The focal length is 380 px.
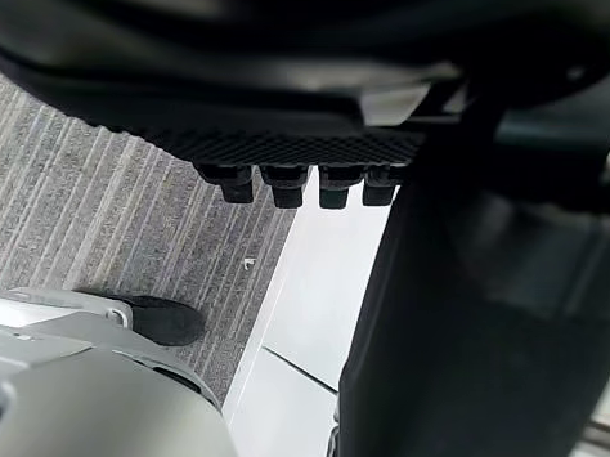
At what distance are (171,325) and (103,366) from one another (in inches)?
17.81

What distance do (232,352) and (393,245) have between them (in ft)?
1.987

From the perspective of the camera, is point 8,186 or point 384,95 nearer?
point 384,95

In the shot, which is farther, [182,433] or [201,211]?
[201,211]

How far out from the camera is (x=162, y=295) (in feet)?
1.951

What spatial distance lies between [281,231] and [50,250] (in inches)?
13.58

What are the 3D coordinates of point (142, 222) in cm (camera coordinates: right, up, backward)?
(-25.1, 0.9, -59.9)

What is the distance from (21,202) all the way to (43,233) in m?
0.051

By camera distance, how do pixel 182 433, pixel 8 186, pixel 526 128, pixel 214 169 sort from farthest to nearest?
pixel 8 186
pixel 182 433
pixel 214 169
pixel 526 128

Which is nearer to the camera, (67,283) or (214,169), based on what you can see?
(214,169)

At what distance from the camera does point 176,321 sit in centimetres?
57.9

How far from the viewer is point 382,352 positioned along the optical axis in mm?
60

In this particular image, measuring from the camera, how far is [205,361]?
60.2 centimetres

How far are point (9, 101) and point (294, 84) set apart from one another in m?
0.680

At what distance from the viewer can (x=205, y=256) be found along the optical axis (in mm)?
621

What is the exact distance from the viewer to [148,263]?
0.594 m

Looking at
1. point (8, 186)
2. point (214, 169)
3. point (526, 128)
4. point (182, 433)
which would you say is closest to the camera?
point (526, 128)

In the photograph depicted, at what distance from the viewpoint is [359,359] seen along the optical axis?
66 mm

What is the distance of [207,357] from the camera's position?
23.78 inches

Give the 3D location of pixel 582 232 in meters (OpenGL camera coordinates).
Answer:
(0.033, -0.001, -0.046)

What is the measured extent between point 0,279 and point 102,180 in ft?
0.640

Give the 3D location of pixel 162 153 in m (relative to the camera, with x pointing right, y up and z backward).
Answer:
(-0.223, 0.116, -0.620)

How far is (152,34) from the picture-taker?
0.050 meters
